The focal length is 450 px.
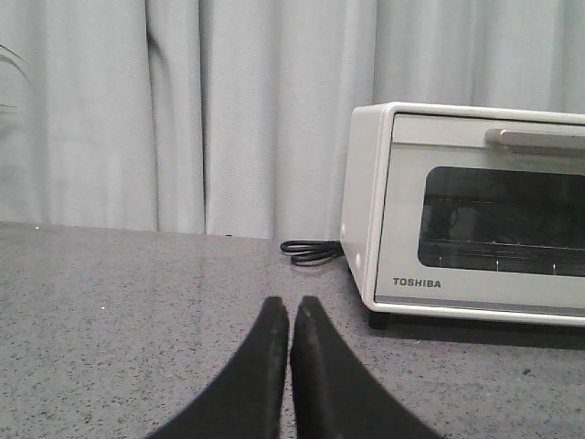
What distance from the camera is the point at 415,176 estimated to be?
0.38 meters

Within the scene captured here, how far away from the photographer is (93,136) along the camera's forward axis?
687 millimetres

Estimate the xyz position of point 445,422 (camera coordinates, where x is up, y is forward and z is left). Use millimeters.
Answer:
(-144, 297, -99)

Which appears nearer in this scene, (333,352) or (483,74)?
(333,352)

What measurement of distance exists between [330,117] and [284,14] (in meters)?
0.16

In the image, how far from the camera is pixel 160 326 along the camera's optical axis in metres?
0.40

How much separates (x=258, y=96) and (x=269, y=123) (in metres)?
0.04

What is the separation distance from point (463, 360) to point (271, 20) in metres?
0.51

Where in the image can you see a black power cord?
(310, 250)

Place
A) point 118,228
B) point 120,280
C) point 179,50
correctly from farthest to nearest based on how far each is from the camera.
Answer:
point 118,228 > point 179,50 > point 120,280

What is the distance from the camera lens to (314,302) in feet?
0.35

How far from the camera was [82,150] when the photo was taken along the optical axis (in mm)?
692

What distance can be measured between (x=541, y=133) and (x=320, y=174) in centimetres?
37.2

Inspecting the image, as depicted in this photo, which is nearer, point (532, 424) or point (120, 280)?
point (532, 424)

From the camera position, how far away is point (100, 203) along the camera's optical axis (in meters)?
0.70

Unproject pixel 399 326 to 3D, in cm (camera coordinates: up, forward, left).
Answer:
(-11.9, 43.0, -10.1)

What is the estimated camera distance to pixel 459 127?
367mm

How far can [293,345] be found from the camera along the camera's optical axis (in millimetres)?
104
